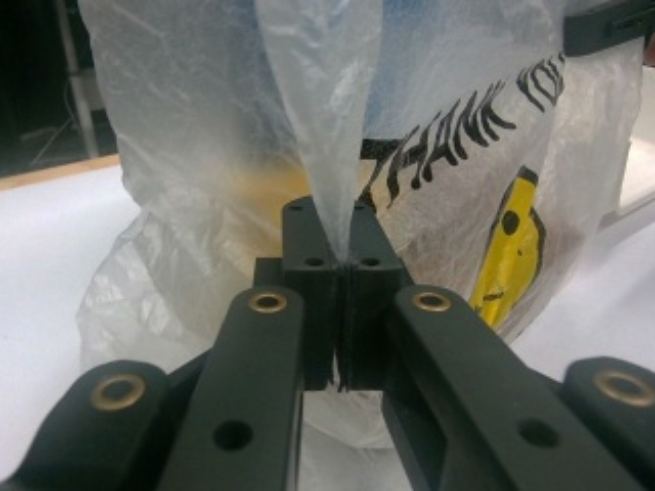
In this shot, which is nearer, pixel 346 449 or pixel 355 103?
pixel 355 103

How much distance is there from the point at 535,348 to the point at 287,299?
0.251 metres

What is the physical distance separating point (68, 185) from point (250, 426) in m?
0.399

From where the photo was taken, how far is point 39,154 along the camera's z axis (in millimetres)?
1579

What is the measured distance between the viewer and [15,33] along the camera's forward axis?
135.8 cm

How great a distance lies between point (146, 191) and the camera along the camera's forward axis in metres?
0.172

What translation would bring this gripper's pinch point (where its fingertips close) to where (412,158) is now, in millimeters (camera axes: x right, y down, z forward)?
(33, -25, 47)

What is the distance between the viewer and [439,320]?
0.075 m

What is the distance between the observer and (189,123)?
15.3 cm

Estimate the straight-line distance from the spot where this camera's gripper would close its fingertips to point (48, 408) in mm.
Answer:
191

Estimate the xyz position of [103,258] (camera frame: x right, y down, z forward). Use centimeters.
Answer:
(-15.9, 0.9, 30.3)

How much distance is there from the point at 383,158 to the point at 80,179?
343mm

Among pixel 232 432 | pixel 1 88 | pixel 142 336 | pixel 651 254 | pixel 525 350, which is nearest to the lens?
pixel 232 432

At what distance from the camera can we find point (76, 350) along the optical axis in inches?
9.46

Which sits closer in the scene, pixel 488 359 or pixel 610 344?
pixel 488 359

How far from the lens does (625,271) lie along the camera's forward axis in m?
0.360

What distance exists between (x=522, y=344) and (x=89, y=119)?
5.331ft

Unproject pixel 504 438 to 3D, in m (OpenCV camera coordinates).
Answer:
(0.020, 0.022, 0.052)

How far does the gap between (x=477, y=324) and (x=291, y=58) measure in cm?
7.1

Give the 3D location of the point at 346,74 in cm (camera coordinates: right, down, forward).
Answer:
(0.4, -4.0, 10.4)

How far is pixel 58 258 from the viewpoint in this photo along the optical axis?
0.299m

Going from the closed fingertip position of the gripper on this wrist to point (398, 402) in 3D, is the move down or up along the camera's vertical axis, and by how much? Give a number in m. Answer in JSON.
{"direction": "down", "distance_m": 0.034}

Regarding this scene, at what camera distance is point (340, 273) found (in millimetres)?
91

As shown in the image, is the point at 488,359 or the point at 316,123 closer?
the point at 488,359

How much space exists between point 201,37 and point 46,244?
252 mm

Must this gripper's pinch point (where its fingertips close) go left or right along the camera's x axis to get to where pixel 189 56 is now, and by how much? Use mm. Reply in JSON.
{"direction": "left", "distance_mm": 40}

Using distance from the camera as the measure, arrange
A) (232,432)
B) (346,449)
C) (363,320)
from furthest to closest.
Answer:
(346,449)
(363,320)
(232,432)
